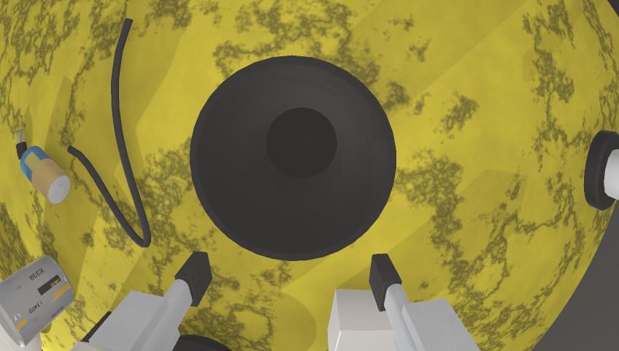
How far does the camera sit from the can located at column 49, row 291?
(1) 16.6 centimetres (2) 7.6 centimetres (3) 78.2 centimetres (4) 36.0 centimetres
1

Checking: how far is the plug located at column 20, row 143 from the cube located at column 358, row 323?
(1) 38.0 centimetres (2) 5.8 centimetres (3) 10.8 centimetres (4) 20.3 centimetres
1

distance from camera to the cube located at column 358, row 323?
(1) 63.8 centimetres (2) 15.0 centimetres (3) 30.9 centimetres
2

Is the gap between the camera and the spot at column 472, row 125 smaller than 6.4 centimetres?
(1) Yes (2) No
2

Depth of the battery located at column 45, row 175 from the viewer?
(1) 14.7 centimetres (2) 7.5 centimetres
1

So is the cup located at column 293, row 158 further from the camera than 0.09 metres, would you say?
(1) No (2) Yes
2

